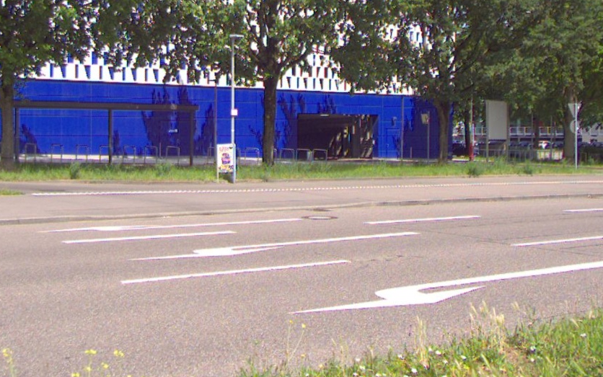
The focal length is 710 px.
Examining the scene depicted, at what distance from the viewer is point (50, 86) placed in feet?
119

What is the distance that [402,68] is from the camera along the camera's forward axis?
107ft

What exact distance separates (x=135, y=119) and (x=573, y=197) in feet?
84.8

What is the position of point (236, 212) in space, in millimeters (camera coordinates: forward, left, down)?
(15497, 1438, 498)

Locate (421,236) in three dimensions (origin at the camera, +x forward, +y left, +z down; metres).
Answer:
(11.06, -1.75, 0.68)

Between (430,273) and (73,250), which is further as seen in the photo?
(73,250)

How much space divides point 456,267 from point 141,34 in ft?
65.6

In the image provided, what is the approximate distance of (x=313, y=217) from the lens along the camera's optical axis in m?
14.4

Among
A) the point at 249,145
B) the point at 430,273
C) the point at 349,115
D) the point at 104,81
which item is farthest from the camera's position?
the point at 349,115

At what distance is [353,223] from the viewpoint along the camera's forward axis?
13188 millimetres

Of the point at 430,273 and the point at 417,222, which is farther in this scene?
the point at 417,222

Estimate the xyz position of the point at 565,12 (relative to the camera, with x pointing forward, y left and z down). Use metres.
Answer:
(36.57, -12.82, -8.38)

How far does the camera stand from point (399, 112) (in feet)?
178

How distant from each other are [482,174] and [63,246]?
21.8 m

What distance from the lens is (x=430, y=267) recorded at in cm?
833

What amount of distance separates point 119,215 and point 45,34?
12.4 metres

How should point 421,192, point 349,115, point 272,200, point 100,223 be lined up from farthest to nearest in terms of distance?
point 349,115, point 421,192, point 272,200, point 100,223

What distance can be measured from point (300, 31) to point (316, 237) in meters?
19.4

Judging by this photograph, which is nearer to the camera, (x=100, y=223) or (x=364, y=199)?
(x=100, y=223)

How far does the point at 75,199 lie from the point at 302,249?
26.8ft

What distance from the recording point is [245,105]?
1766 inches

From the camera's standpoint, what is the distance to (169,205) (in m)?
15.7

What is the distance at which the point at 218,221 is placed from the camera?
13.4 meters
